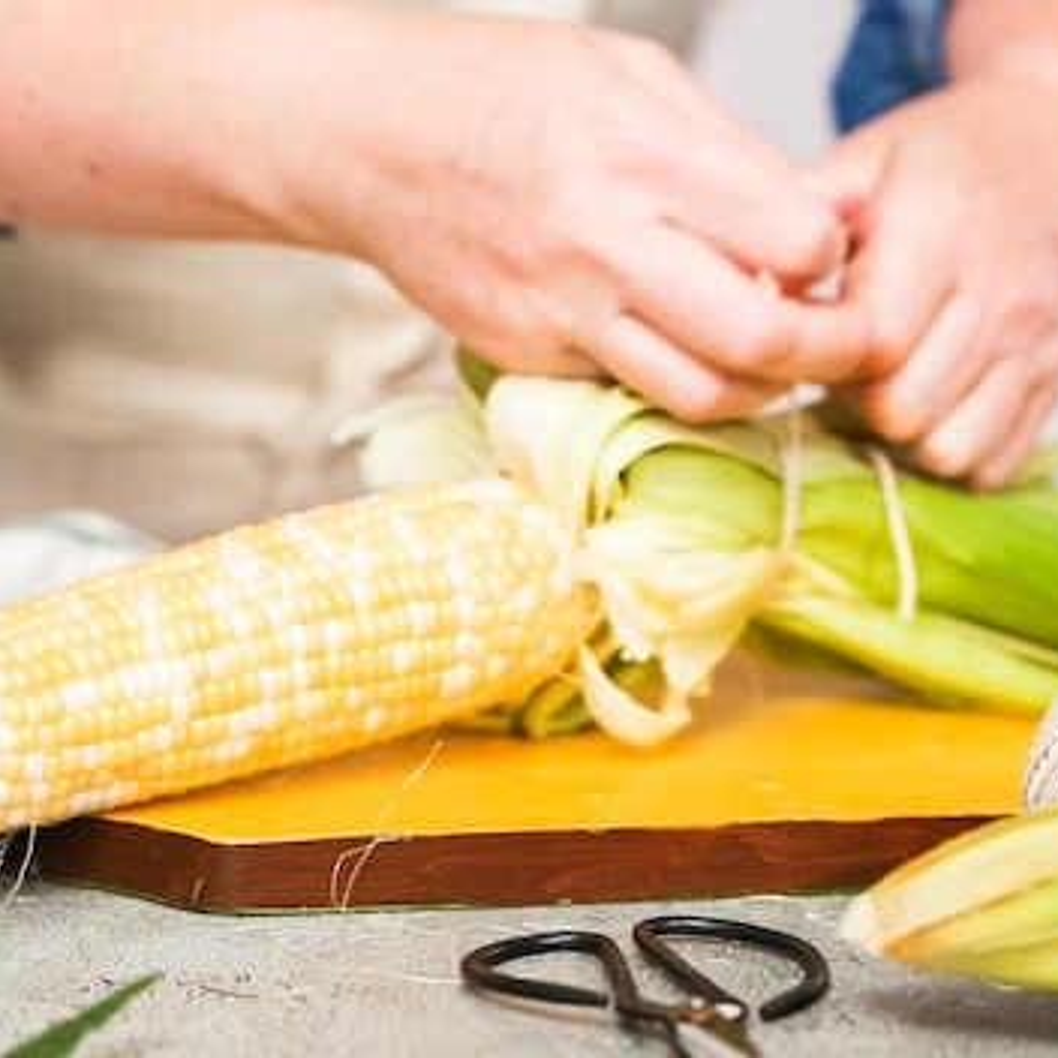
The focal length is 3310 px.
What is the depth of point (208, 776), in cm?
66.9
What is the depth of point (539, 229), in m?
0.727
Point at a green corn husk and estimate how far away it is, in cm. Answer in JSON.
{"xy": [828, 560], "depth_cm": 75.2}
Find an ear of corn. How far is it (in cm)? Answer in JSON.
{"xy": [536, 602], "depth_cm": 70.5}
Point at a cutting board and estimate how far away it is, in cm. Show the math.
Pixel: (575, 810)
Opposite edges: (43, 864), (1017, 773)
Apparent span = √((1017 − 43)² + (864 − 773)²) = 978 px
Actual span ≈ 19.6 cm
Depth = focal length × actual span / apparent span = 3310 × 19.6 / 978 = 66.3 cm
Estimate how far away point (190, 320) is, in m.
0.969
